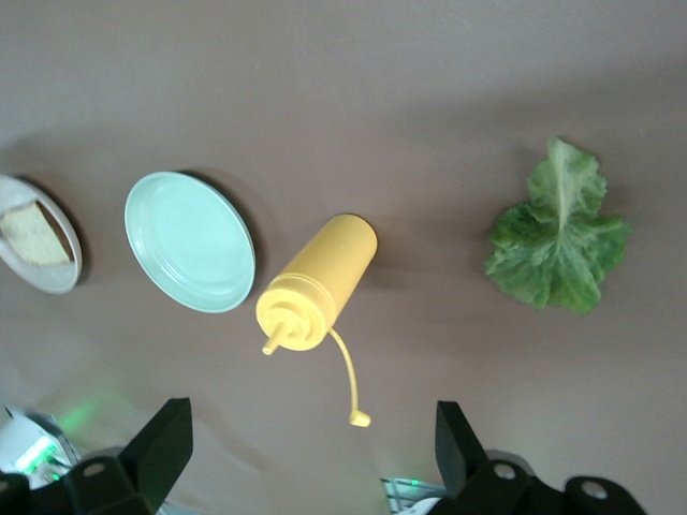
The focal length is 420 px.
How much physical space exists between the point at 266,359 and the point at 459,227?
0.36 meters

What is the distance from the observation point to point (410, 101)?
0.39 meters

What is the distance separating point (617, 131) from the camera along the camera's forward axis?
340 mm

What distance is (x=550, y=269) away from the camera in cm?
39.9

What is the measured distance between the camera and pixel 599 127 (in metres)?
0.34

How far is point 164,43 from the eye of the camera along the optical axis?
44.6 centimetres

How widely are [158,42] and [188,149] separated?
0.12 metres

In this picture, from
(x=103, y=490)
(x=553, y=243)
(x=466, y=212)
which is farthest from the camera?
(x=466, y=212)

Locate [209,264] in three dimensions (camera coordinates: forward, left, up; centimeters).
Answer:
(56.2, 18.4, -0.7)

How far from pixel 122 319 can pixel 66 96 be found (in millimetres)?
359

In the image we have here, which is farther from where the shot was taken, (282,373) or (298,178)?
(282,373)

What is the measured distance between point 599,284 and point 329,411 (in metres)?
0.41

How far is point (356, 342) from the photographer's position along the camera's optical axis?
0.54 m

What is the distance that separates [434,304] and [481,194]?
0.457 feet

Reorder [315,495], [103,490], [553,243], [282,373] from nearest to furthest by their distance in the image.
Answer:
[103,490] → [553,243] → [282,373] → [315,495]

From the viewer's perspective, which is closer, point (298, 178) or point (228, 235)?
point (298, 178)

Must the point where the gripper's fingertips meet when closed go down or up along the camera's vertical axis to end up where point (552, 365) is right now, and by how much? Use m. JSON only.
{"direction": "down", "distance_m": 0.058}

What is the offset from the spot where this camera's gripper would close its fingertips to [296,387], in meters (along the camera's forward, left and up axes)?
(0.462, 0.063, -0.134)

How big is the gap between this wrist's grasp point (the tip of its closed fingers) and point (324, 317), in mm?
167

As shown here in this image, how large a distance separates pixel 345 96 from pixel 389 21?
7.5 centimetres

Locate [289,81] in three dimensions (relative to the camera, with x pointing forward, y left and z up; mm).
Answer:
(416, 57, 179)

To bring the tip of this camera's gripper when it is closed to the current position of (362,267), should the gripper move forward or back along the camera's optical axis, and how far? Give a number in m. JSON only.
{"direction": "forward", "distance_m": 0.253}

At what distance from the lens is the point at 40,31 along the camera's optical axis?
0.50 metres

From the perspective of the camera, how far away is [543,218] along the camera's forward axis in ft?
1.24

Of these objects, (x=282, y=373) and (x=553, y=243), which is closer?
(x=553, y=243)

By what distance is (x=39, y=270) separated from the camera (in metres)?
0.70

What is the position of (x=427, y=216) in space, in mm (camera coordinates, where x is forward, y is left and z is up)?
(431, -85, 45)
